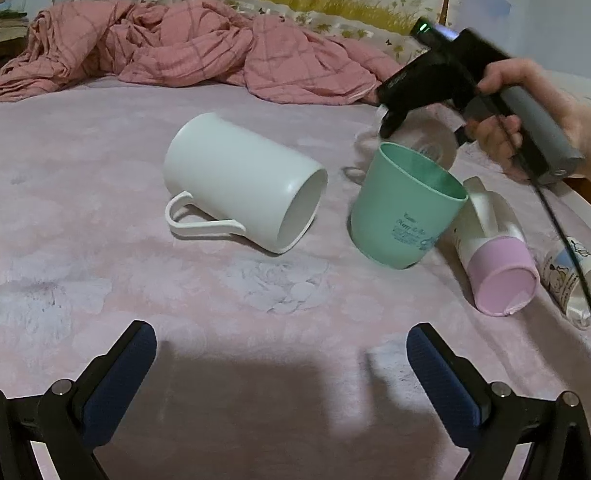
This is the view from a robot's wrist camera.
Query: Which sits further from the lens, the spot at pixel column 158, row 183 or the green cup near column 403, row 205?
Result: spot at pixel column 158, row 183
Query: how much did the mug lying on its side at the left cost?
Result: Can't tell from the photo.
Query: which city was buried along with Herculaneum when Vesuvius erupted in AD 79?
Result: Pompeii was buried in that eruption too.
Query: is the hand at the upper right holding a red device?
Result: No, it's black and grey.
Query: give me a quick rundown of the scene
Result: Several cups and mugs are scattered on a bed with a pale pink patterned sheet, with a bunched-up pink cover behind them. A hand at the upper right holds a black and grey handheld device above the cups. Two dark gripper fingers show at the bottom edge.
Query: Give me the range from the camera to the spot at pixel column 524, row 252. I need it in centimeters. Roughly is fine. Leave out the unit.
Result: 20
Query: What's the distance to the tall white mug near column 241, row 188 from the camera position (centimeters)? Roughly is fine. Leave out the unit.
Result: 19
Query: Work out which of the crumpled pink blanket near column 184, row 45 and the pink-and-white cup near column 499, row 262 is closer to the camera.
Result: pink-and-white cup
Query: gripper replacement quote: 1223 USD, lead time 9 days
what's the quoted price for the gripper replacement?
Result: The gripper replacement is quoted at 1223 USD.
